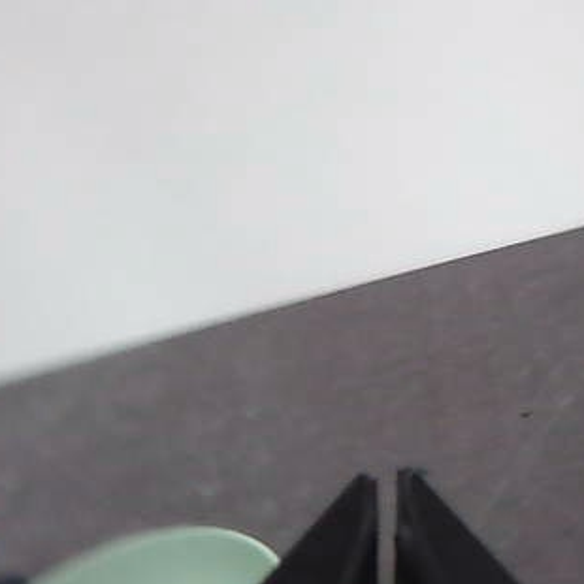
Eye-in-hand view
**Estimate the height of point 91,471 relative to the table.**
0.0 inches

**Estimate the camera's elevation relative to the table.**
9.5 inches

